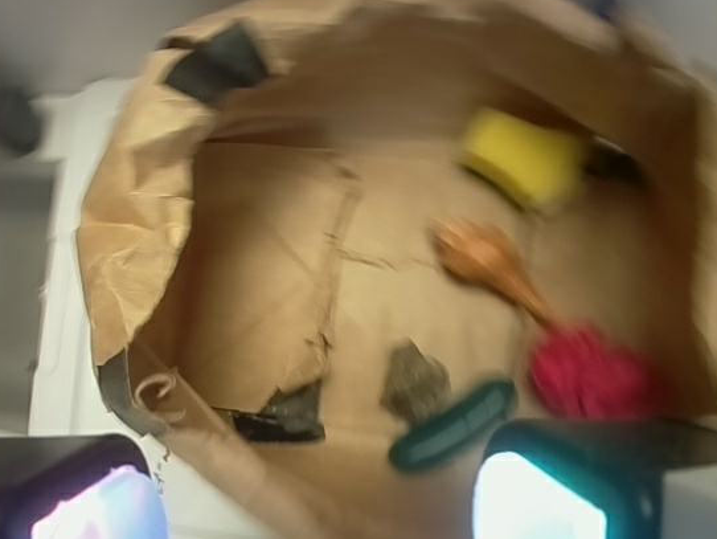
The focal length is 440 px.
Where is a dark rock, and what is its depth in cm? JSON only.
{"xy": [413, 380], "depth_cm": 21.3}
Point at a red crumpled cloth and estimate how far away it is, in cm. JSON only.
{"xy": [589, 376], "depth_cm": 19.5}
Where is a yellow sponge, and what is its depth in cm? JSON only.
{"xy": [524, 156], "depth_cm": 22.2}
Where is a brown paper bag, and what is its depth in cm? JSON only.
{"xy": [118, 249], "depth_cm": 14.8}
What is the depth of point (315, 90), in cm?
23.3
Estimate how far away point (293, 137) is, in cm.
25.4
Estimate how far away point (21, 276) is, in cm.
28.9
